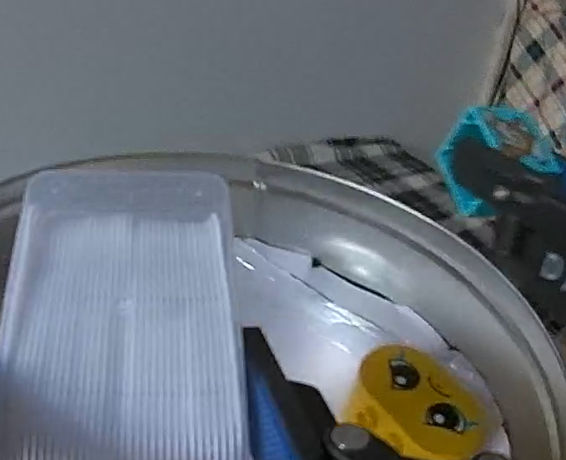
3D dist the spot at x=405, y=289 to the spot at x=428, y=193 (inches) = 8
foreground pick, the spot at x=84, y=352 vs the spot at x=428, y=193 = spot at x=84, y=352
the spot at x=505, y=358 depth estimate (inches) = 8
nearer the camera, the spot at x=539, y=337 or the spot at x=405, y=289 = spot at x=539, y=337
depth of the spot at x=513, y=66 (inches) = 24
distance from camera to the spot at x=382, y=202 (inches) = 11
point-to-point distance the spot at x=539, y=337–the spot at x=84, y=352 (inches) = 7
